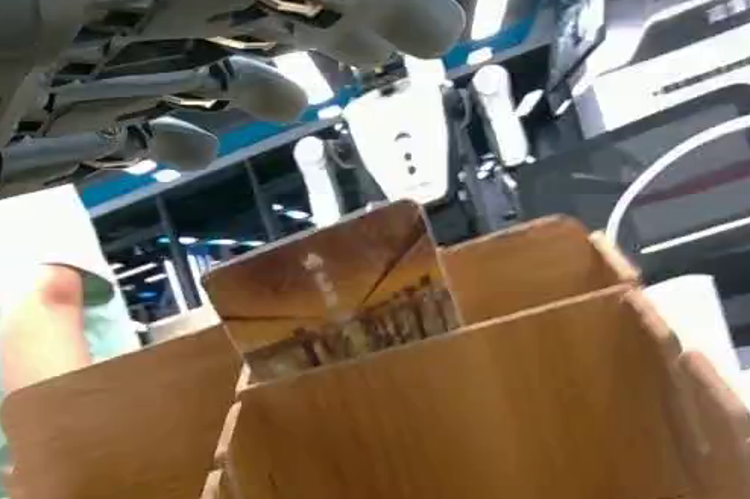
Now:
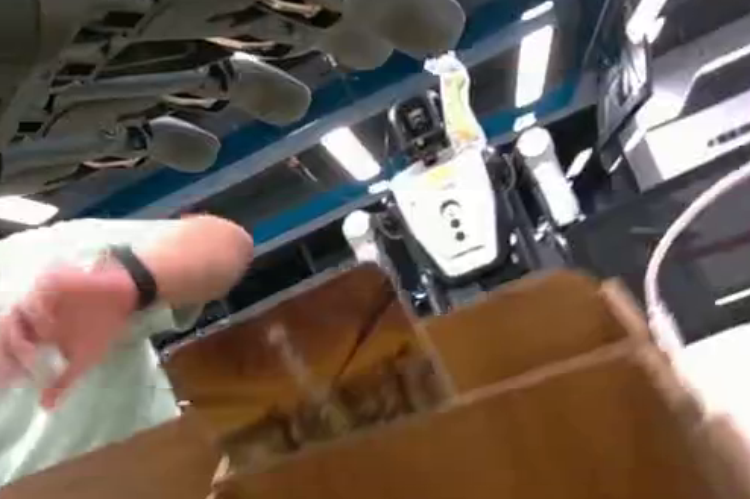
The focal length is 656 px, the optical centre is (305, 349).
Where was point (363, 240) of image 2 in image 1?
[315, 167]
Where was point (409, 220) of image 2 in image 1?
[361, 150]
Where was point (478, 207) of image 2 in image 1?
[431, 141]
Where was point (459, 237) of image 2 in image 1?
[410, 170]
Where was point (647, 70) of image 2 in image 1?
[603, 13]
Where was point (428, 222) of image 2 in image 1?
[381, 153]
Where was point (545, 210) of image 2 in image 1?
[494, 148]
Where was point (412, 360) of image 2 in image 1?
[431, 290]
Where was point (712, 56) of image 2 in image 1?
[666, 5]
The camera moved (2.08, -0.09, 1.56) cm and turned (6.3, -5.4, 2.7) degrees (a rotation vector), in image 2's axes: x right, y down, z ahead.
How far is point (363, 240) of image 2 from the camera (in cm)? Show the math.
Same point in image 1: (315, 167)
Lens distortion: small
Corrected for the turn = (315, 167) rotated by (-6.3, 5.4, -2.7) degrees = (369, 240)
Parallax in x = 369 - 363 = 6 px, too small to triangulate
Estimated depth: about 236.4 cm
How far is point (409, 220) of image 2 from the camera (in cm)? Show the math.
Same point in image 1: (361, 150)
Lens distortion: small
Corrected for the turn = (361, 150) rotated by (-6.3, 5.4, -2.7) degrees = (414, 221)
Parallax in x = 414 - 409 = 5 px, too small to triangulate
Estimated depth: about 224.3 cm
